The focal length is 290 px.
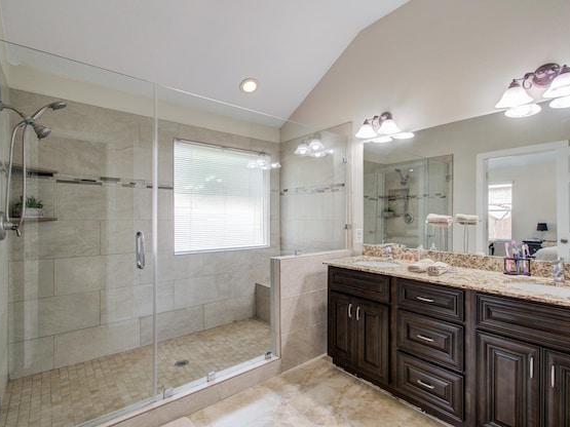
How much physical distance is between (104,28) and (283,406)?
298 cm

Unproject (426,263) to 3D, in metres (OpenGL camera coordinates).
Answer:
(1.00, -0.35, -2.04)

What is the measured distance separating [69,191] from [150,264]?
32.4 inches

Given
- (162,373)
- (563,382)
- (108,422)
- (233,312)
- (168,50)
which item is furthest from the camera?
(233,312)

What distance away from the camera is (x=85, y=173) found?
2.43 meters

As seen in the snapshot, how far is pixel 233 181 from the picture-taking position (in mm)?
3084

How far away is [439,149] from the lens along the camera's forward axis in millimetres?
2292

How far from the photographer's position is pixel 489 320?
4.91 feet

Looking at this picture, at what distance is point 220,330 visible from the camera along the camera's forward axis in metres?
2.93

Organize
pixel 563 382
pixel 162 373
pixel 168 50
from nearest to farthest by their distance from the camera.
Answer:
pixel 563 382 → pixel 162 373 → pixel 168 50

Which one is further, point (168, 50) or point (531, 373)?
point (168, 50)

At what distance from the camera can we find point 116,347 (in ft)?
8.05

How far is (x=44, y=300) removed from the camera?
2.22 m

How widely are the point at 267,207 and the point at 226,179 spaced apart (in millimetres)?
528

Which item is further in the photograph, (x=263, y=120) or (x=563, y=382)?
(x=263, y=120)

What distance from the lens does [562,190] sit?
67.4 inches

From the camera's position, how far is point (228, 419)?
1.86 m

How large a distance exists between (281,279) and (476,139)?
180 cm

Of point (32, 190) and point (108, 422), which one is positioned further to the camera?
point (32, 190)

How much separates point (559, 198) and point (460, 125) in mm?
794

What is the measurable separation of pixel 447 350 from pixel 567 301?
653 mm

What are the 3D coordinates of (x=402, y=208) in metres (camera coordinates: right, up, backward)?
(1.05, 0.04, -2.58)

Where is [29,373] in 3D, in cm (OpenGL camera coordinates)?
(-176, -110, -211)
